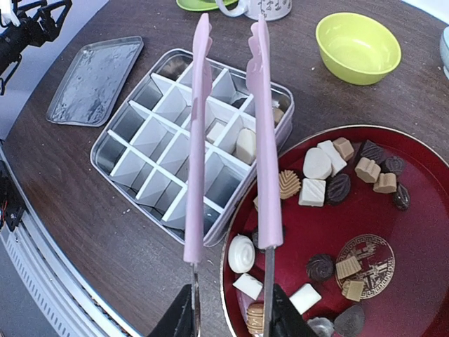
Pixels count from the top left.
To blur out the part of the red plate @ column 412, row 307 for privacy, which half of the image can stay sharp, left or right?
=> Left.
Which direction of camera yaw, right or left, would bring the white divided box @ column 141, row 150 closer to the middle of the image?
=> Left.
